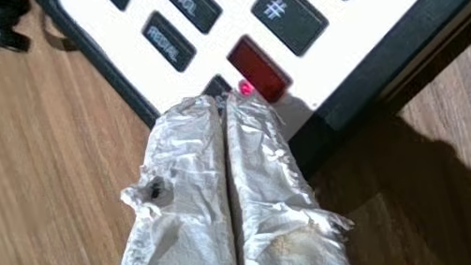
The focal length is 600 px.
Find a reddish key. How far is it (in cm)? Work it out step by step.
Location: (259, 69)
Opposite edges: (234, 47), (283, 95)
Size in the image = √((283 − 234)² + (95 − 47)²) = 69 px
Real size ≈ 1.5 cm
Depth = focal length × real size / size in the image = 600 × 1.5 / 69 = 13.0 cm
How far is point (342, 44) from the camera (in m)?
0.12
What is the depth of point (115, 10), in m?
0.15
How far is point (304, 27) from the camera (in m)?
0.12
